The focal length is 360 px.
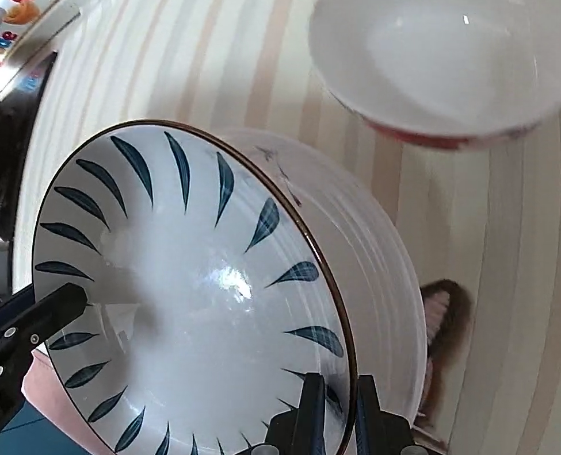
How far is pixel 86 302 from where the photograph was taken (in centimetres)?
16.9

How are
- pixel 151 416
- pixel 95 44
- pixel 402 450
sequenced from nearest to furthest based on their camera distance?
1. pixel 402 450
2. pixel 151 416
3. pixel 95 44

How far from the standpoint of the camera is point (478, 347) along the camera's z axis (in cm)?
14.3

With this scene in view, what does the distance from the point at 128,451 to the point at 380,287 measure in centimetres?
15.9

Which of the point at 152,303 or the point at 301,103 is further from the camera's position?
the point at 301,103

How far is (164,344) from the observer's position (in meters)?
0.157

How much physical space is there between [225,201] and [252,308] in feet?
0.143

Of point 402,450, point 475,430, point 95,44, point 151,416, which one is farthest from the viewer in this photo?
point 95,44

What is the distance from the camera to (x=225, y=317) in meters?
0.144

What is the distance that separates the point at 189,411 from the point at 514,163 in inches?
7.86

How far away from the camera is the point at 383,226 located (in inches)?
4.96

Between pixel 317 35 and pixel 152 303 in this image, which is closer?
pixel 317 35

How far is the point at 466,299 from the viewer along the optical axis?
0.149 meters

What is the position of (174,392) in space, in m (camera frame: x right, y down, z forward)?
(-0.054, 0.077, 0.153)

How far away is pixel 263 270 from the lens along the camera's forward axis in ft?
0.446

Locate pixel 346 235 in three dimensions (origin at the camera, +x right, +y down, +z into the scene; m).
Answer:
(0.023, 0.003, 0.123)

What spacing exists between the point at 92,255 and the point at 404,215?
160mm

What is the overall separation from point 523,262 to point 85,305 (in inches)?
8.82

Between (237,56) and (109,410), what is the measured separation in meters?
0.238

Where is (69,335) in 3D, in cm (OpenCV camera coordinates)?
(-12.0, 5.3, 16.6)

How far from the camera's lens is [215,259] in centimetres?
14.5

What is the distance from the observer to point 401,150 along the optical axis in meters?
0.172

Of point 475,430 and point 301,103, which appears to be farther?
point 301,103
